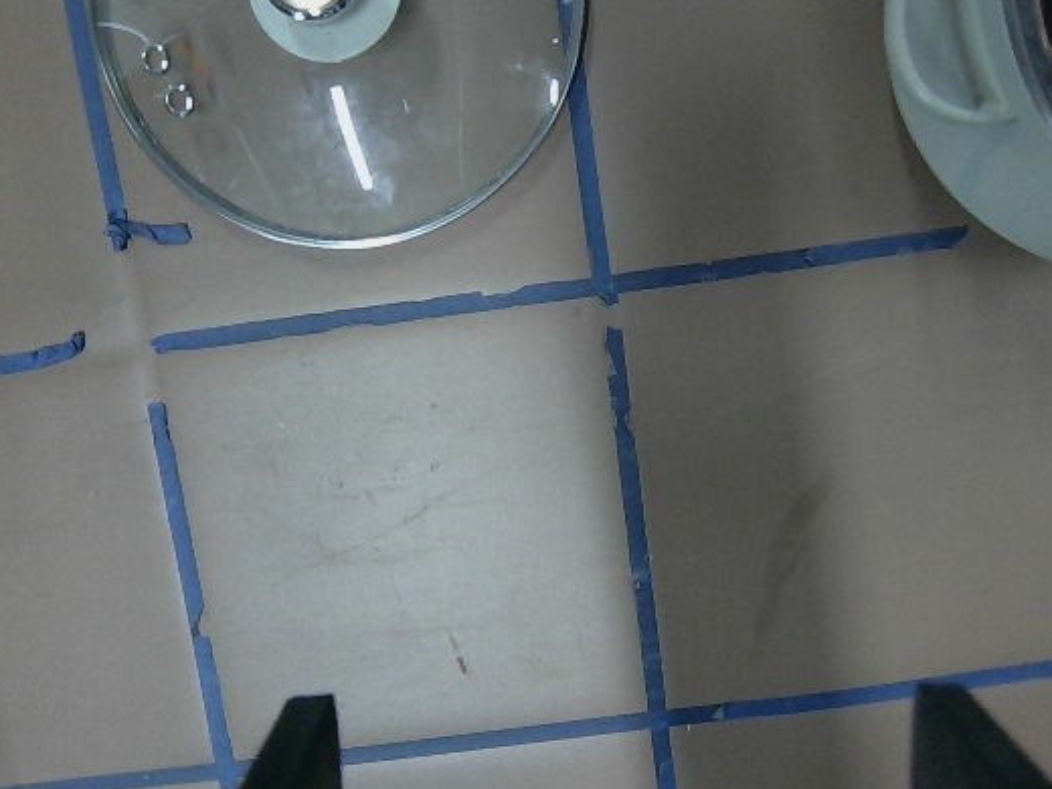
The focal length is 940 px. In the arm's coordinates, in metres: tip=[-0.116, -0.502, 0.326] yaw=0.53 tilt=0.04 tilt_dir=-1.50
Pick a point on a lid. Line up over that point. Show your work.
Lid: at (361, 114)
Spot straight below the gripper: (579, 402)
Error right in the picture ≈ -0.108 m
Error up in the picture ≈ 0.146 m
Picture right, in the arm's axes = (cos(yaw), sin(yaw)) = (cos(0.53), sin(0.53)) = (0.863, 0.506)
Picture up, in the arm's axes = (-sin(yaw), cos(yaw)) = (-0.506, 0.863)
Move = error right × picture right + error up × picture up = -0.108 × (0.863, 0.506) + 0.146 × (-0.506, 0.863) = (-0.167, 0.071) m
Goal = tip + move = (-0.116, -0.502) + (-0.167, 0.071) = (-0.283, -0.431) m
Distance to move = √((-0.167)² + 0.071²) = 0.181 m
Already lined up (within 0.02 m)? 0.181 ≥ 0.02, so no
